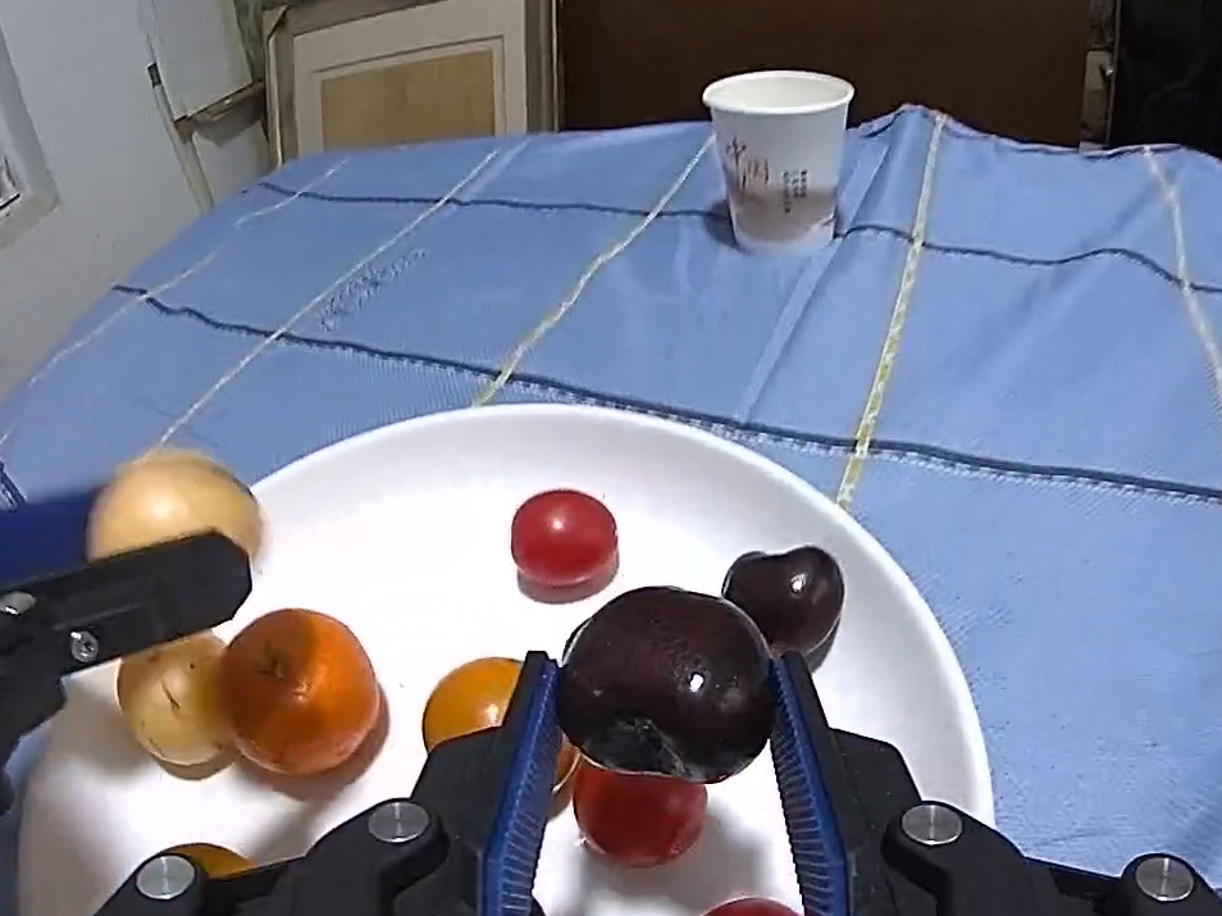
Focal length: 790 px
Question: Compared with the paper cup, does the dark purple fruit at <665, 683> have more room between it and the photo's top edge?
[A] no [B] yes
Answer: [B]

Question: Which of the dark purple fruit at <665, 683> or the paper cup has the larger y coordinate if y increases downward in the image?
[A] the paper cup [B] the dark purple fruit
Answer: [B]

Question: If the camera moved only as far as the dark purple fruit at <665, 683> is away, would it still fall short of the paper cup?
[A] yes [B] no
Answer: [A]

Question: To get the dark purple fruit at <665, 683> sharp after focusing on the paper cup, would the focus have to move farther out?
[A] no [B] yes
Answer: [A]

